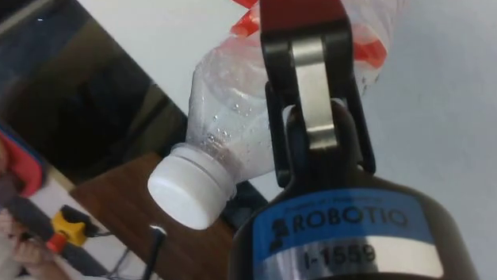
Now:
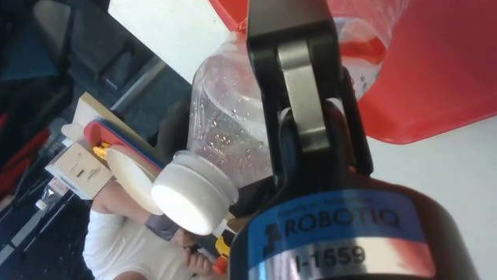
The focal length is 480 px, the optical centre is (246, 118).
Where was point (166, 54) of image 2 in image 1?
out of view
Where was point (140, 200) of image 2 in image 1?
out of view
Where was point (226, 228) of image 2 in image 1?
[66, 204]
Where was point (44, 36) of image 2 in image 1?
out of view
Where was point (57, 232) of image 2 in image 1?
out of view
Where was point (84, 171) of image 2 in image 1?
out of view
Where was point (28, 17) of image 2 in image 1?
out of view
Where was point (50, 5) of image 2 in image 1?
out of view
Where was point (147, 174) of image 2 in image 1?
out of view
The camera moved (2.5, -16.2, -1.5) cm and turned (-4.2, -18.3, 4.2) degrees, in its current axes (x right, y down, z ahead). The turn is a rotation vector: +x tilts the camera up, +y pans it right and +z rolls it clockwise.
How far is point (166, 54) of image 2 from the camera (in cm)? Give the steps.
In image 1: out of view, so can't triangulate
Depth ~ 63.0 cm
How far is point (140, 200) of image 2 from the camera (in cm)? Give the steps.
In image 1: out of view, so can't triangulate
Depth ~ 135.5 cm
